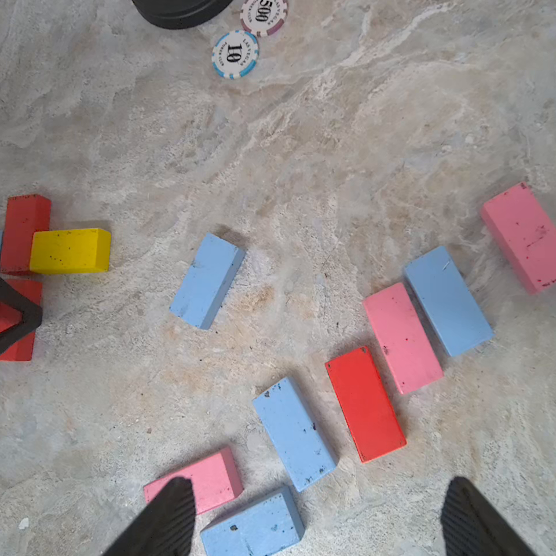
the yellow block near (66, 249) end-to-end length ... 6.5 centimeters
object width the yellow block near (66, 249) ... 3.2 centimeters
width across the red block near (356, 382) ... 2.8 centimeters
